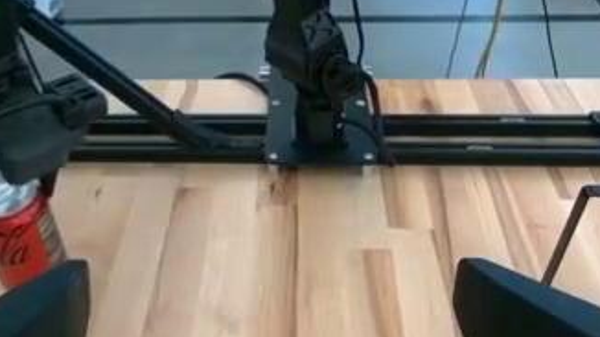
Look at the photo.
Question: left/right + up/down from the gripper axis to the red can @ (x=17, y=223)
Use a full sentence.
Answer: It's 18.2 cm to the left and 15.3 cm down in the gripper's frame.

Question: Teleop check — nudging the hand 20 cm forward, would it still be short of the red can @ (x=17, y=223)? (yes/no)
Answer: yes

